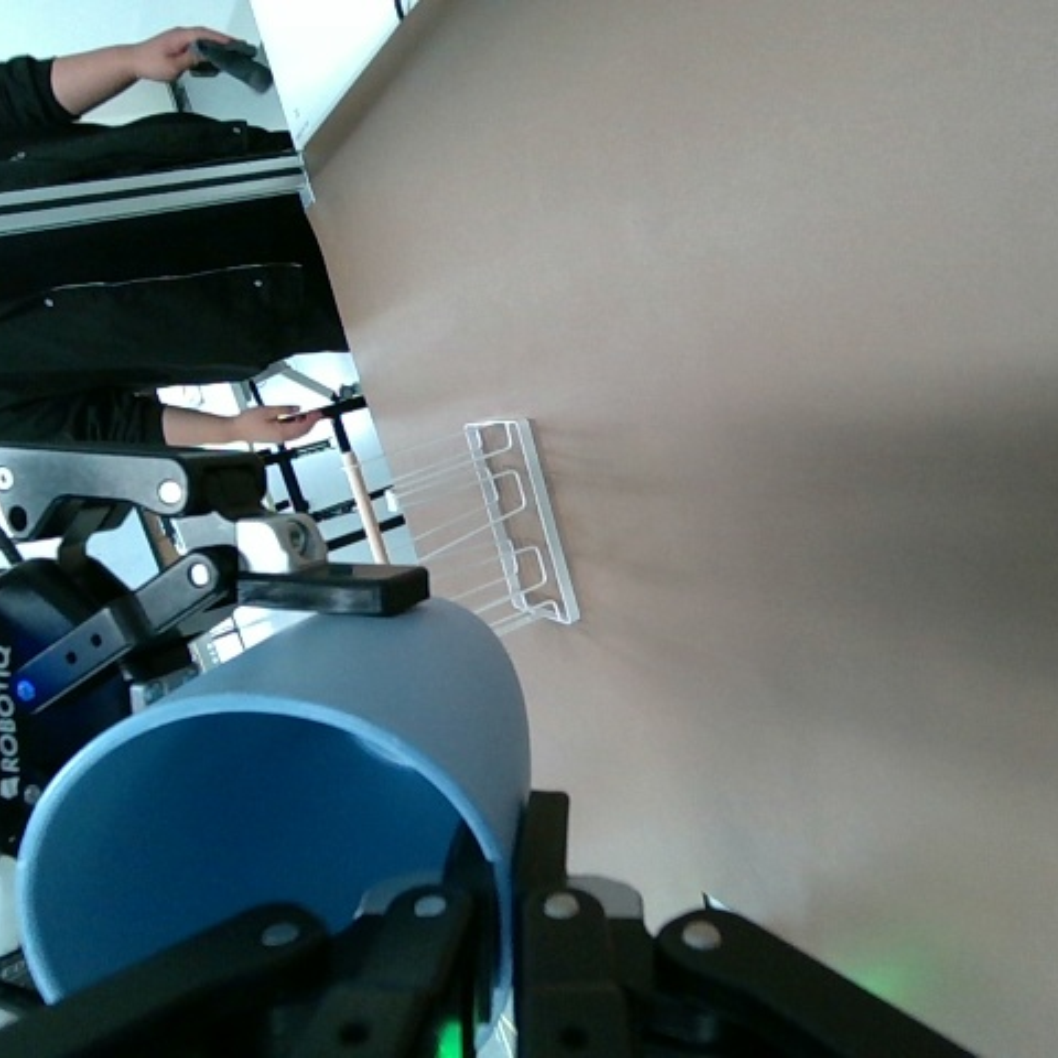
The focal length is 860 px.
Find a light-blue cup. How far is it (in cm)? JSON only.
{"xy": [316, 770], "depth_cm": 20.4}
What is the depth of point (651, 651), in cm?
83.2
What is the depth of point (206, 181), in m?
1.141
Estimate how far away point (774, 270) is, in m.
0.542
